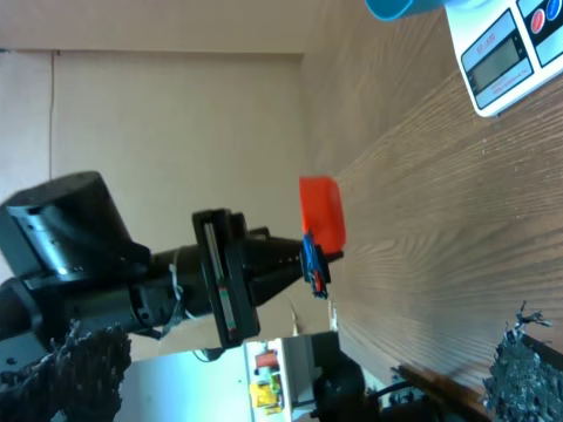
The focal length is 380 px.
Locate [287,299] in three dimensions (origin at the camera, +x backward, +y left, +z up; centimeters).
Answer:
(-101.9, -1.9, -23.6)

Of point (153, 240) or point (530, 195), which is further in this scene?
point (153, 240)

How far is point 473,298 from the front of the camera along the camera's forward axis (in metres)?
0.391

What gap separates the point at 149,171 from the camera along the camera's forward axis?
0.958 metres

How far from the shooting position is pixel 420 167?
18.62 inches

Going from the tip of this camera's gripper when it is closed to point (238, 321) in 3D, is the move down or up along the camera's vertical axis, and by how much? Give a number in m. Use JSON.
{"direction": "down", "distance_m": 0.043}

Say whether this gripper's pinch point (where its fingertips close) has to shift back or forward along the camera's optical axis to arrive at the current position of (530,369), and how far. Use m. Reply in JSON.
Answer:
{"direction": "back", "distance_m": 0.018}

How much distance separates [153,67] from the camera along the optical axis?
97.9 cm

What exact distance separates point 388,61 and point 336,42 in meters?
0.260

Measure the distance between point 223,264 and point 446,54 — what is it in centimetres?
32.2

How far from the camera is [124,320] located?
28.0 centimetres

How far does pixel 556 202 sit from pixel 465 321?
190 millimetres

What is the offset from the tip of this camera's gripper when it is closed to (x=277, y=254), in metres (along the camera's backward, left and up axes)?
(-0.183, 0.010, 0.003)

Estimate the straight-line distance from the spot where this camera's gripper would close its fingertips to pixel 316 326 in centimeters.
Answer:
97.9

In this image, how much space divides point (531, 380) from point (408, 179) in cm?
45.3

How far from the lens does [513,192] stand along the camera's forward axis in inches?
12.48

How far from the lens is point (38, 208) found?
0.241m

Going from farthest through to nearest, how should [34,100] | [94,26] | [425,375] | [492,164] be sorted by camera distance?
[34,100] → [94,26] → [425,375] → [492,164]

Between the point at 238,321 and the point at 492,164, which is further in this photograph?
the point at 492,164

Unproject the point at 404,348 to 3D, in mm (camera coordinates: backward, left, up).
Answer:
(-580, -192, -215)

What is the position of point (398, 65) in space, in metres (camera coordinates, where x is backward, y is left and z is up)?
(-0.503, -0.159, 0.198)

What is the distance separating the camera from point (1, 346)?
0.856ft

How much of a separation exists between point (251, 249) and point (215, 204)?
73.2 centimetres

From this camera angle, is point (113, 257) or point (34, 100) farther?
point (34, 100)

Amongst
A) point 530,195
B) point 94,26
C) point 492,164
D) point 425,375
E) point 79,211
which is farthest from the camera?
point 94,26

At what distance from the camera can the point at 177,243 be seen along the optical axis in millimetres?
960

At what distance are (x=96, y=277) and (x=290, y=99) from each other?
870 mm
